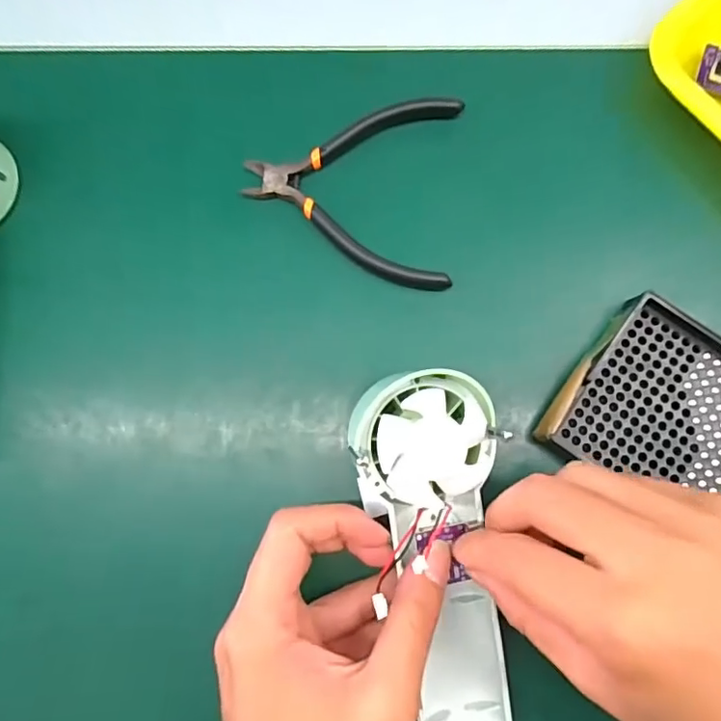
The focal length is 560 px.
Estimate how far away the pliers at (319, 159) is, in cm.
29.3
